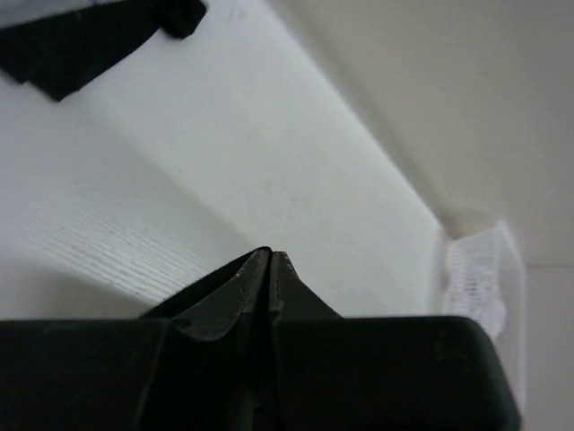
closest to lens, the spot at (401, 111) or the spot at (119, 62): the spot at (119, 62)
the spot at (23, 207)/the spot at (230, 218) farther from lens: the spot at (230, 218)
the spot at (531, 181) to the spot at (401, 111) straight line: 266 millimeters
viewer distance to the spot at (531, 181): 593 millimeters
